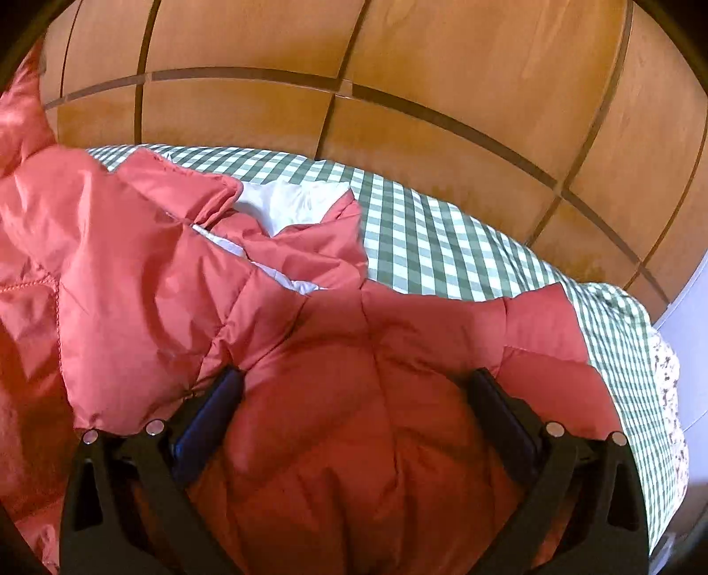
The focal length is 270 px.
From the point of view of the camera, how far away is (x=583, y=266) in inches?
17.05

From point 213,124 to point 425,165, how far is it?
0.358 m

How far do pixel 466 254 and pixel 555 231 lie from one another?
0.930 ft

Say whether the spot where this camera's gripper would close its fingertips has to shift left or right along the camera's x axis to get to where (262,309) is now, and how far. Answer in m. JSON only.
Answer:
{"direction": "left", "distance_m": 0.040}

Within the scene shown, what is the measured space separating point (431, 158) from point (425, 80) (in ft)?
0.408

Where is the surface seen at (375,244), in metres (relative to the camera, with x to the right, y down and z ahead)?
(0.024, -0.050, 0.265)

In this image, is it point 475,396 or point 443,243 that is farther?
point 443,243

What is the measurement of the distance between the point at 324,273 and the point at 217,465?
4.45 inches

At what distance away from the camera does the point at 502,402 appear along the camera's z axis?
0.081 meters

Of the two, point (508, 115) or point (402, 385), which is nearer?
point (402, 385)

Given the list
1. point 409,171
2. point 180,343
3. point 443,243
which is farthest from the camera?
point 409,171

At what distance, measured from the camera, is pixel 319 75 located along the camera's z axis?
0.292 metres

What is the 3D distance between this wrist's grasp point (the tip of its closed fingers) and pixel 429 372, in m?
0.037

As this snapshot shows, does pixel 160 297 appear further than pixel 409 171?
No

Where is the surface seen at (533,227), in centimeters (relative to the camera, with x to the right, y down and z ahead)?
(33.7, -12.5, 40.9)

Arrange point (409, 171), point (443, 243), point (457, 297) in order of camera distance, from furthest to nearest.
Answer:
point (409, 171), point (443, 243), point (457, 297)

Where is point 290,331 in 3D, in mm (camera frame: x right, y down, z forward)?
(-28, 17, 123)

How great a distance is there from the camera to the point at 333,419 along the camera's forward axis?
0.316 feet

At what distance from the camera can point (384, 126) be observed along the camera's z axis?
1.119 ft

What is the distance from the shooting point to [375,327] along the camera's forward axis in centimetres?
12.9

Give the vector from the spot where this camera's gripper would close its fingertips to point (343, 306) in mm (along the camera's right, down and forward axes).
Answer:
(-5, -31, 4)

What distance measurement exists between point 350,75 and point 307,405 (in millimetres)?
400

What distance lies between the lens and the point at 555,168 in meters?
0.321

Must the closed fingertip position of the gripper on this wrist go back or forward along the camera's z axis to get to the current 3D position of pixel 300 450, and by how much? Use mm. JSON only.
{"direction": "back", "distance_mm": 43}

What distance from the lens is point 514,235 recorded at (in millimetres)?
429

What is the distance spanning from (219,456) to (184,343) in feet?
0.159

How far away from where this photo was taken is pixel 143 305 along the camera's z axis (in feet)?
0.295
